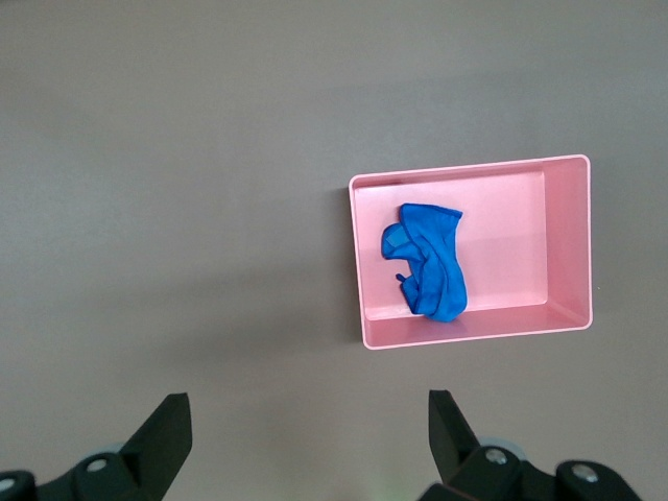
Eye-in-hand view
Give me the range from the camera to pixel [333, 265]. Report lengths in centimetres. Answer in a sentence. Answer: Judging by eye, pixel [333, 265] is 64.4 cm from the camera.
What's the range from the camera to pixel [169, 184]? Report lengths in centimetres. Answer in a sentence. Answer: Seen from the camera, pixel [169, 184] lies at a depth of 62.8 cm.
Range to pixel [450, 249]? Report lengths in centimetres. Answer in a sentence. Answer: From the lens, pixel [450, 249] is about 61.1 cm away.
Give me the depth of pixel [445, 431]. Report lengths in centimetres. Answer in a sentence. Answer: Looking through the camera, pixel [445, 431] is about 12.4 cm away.
